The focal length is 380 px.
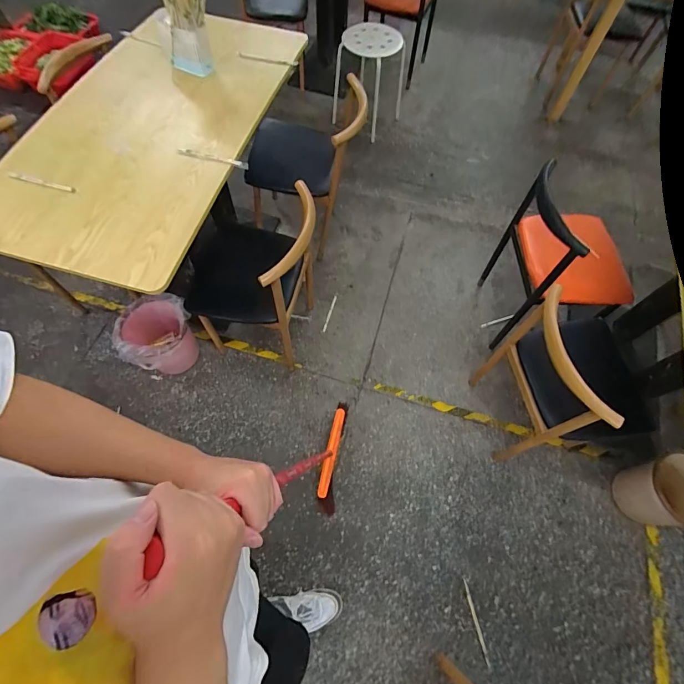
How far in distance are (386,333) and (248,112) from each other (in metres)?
0.94

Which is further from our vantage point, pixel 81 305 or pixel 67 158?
pixel 81 305

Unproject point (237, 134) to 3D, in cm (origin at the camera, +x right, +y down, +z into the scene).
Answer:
(-30.0, -59.5, 108.3)

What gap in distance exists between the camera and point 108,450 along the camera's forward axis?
1.255ft

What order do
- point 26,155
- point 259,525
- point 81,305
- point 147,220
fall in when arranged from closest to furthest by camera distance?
1. point 259,525
2. point 147,220
3. point 26,155
4. point 81,305

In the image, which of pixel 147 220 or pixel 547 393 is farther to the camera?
pixel 547 393

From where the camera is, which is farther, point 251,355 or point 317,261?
point 317,261

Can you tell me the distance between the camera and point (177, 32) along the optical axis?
3.562ft

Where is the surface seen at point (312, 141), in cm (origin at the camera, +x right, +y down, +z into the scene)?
(-12.5, -84.4, 158.5)

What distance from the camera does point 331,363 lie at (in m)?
1.54

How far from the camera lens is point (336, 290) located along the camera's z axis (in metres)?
1.69

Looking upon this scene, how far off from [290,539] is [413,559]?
416mm

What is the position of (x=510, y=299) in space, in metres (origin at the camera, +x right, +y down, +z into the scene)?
(0.755, -0.192, 1.688)

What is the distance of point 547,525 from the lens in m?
1.32

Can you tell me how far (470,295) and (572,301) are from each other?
0.50m

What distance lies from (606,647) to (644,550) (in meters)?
0.34

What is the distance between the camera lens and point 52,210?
3.208ft

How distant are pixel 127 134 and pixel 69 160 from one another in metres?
0.18

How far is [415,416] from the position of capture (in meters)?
1.47

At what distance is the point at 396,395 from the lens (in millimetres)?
1497

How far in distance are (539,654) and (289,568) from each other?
81.4cm

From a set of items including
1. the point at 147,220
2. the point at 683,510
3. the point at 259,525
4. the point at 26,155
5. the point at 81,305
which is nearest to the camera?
the point at 259,525

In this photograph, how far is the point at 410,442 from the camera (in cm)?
142.0
